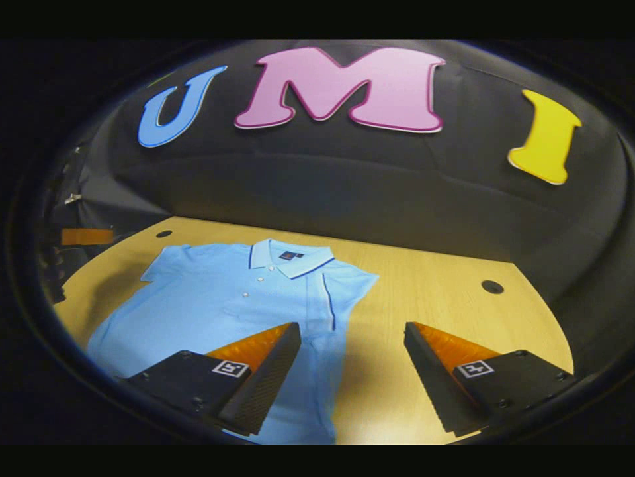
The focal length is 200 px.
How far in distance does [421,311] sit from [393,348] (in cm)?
10.0

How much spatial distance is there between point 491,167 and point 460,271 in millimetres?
295

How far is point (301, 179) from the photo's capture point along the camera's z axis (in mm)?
413

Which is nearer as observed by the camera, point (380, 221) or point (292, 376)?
point (292, 376)

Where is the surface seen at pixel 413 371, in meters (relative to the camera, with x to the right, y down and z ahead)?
(0.114, 0.192, 0.175)

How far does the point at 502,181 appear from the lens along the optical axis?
0.25 m

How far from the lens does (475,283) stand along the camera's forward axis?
13.27 inches

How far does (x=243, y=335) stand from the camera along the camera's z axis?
0.773 feet

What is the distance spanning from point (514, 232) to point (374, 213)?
1.231 ft

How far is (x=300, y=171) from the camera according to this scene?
0.40 metres

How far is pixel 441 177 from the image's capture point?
1.014 feet

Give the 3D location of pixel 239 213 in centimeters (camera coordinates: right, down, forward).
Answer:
(-23.0, -8.5, 54.8)

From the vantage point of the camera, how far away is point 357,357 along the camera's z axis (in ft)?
0.69

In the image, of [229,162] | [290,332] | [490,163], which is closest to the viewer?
[290,332]

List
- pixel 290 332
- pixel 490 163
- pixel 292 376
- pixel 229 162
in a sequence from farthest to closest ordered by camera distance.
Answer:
pixel 229 162
pixel 490 163
pixel 292 376
pixel 290 332

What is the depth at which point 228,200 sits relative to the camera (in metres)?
0.52

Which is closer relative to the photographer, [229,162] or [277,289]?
[277,289]

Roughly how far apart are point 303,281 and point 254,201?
28.5 cm

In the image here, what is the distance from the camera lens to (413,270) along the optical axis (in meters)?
0.39

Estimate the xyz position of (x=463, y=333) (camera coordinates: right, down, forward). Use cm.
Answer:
(22.8, 17.2, 21.9)

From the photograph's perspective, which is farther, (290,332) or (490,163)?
(490,163)

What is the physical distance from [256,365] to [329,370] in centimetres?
15.9

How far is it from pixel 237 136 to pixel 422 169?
40.5 cm
